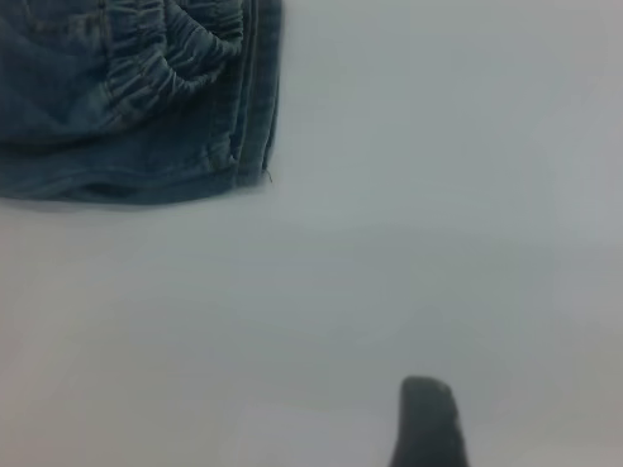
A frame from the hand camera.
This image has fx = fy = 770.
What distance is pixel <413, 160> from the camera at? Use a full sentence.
The image puts pixel <413, 160> at a depth of 49.6 cm.
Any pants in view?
yes
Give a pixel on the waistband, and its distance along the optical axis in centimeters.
<165, 39>, 55.0 cm
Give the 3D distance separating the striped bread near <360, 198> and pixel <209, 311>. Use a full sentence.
I can't tell, because I don't see any striped bread.
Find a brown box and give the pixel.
This image doesn't seem to have a brown box in it.
